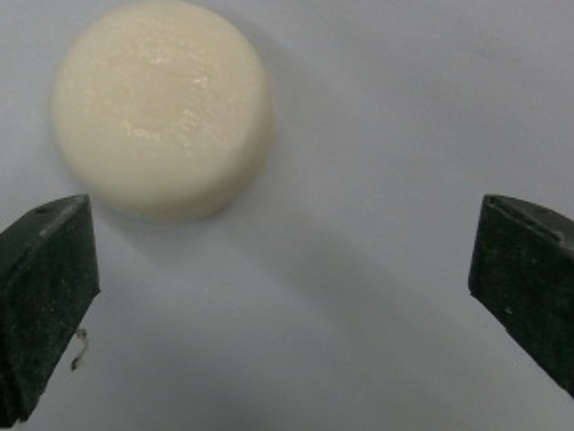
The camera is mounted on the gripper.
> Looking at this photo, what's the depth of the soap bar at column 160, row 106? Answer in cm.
11.8 cm
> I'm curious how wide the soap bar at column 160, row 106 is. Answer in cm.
6.2 cm
